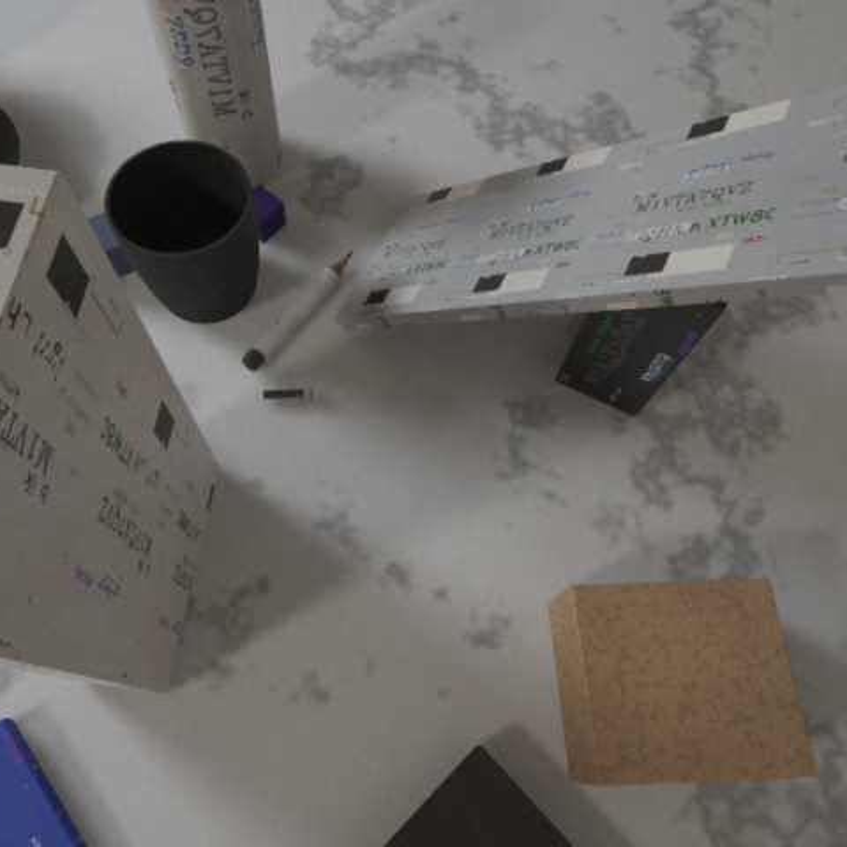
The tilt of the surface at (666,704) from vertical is 90°.
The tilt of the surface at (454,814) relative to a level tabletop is 0°.
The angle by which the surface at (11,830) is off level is 0°.
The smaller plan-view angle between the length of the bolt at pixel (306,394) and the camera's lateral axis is 5°.
